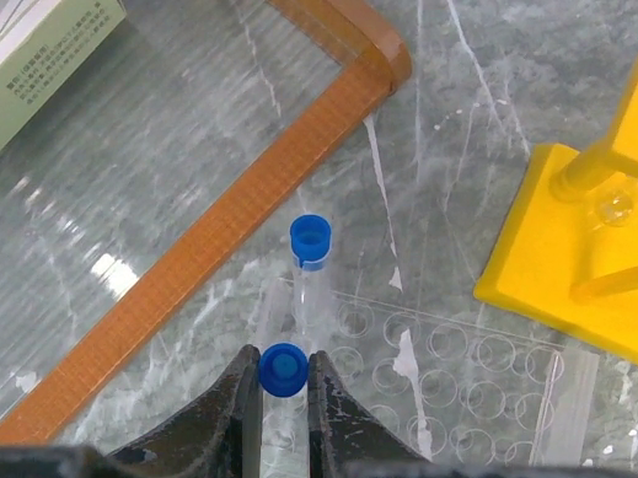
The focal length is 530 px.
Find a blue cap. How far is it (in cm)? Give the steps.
Location: (284, 363)
Opposite edges: (259, 370), (307, 370)
Size in pixels = 307 - 259 = 48 px
True size ~ 1.1 cm
Depth = focal length * true size / size in pixels = 530 * 1.1 / 48 = 12.1 cm
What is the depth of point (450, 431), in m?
0.237
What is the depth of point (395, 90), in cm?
23.7
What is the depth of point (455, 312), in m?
0.243
